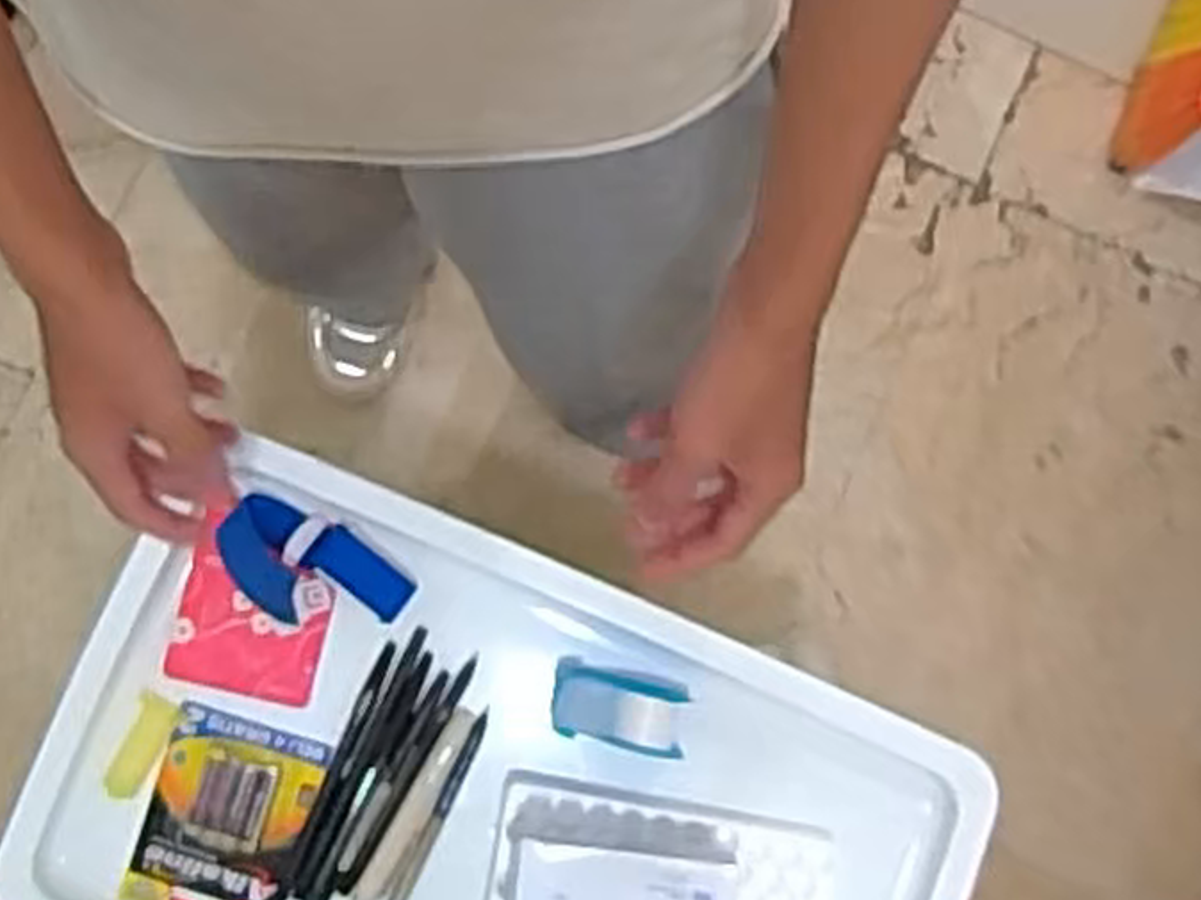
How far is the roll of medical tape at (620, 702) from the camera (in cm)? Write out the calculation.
Edge pixels: (552, 693), (681, 722)
Real size: about 6.8 cm
Size in the image = sqrt((681 - 552)^2 + (722 - 693)^2) = 132 px
Focal length: about 1380 px
Distance from the camera = focal length * real size / size in the image = 1380 * 6.8 / 132 = 71.1 cm
